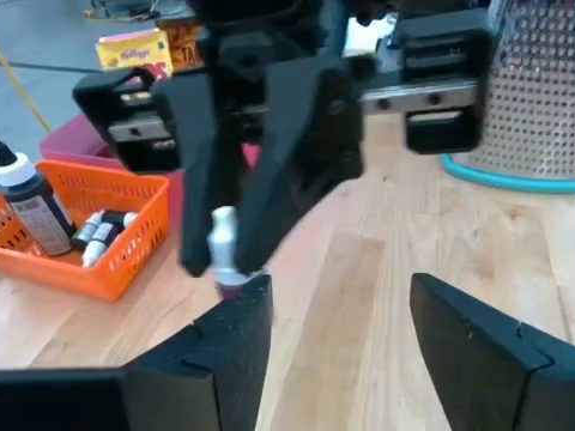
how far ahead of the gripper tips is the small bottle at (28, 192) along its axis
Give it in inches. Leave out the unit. 8.1
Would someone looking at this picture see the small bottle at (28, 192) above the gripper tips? yes
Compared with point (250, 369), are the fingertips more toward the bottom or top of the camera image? top
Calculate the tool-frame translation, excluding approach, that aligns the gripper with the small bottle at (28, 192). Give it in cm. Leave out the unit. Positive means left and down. (23.6, 3.1)
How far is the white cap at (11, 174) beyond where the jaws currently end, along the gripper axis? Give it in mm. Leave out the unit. 199
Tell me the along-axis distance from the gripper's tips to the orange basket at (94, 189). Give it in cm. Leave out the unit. 27.0
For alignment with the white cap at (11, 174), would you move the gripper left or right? left
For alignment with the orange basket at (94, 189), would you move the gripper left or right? left
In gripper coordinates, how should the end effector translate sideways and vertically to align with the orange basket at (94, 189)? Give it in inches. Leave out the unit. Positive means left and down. (8.6, 1.9)
